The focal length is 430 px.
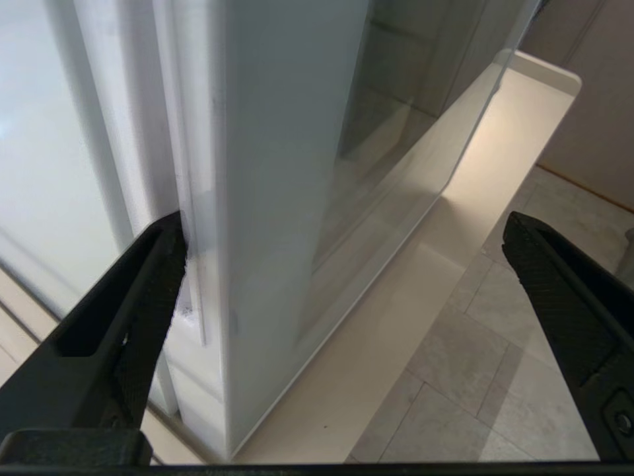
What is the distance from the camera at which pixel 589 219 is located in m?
2.034

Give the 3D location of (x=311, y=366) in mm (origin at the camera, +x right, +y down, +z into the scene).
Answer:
(-5, 105, 352)

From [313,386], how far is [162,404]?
0.120 meters

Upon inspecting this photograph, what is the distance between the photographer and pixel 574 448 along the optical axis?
53.63 inches

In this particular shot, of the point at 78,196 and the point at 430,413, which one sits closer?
the point at 78,196

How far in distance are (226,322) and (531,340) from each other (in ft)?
5.499

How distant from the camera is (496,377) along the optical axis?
1.461m

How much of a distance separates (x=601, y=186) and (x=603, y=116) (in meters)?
0.343

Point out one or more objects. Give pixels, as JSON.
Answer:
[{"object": "door", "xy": [266, 199]}]

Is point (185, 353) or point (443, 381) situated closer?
point (185, 353)

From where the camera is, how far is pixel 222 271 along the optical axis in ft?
0.431

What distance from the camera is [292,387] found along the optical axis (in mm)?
338

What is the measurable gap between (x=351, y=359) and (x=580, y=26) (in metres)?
1.996

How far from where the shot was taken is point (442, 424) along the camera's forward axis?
133.5 cm

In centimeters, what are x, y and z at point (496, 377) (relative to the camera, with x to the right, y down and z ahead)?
(61.2, 47.6, 146.2)

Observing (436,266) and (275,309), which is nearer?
(275,309)

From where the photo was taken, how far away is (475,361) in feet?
4.861

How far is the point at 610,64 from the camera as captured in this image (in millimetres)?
1777
